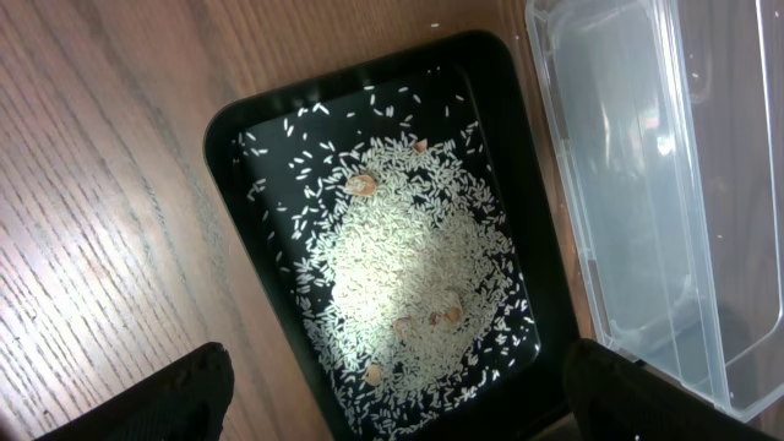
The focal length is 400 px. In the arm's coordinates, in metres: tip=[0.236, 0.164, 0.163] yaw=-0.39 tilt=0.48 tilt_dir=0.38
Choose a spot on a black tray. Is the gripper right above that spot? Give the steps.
Black tray: pixel (516, 406)
Going straight down, the gripper lands at: (300, 239)
Gap right in the image ≈ 0.167 m
Gap up in the image ≈ -0.144 m
Image right, in the arm's axes = (cos(yaw), sin(yaw)) = (cos(-0.39), sin(-0.39)) = (0.925, -0.380)
Image up, in the arm's axes = (-sin(yaw), cos(yaw)) = (0.380, 0.925)
Move = gap right × image right + gap up × image up = 0.167 × (0.925, -0.380) + (-0.144) × (0.380, 0.925) = (0.100, -0.197) m
Goal = tip + move = (0.236, 0.164) + (0.100, -0.197) = (0.336, -0.033) m
Distance to move = √(0.100² + (-0.197)²) = 0.221 m
Lined up (within 0.02 m)? 0.221 ≥ 0.02, so no
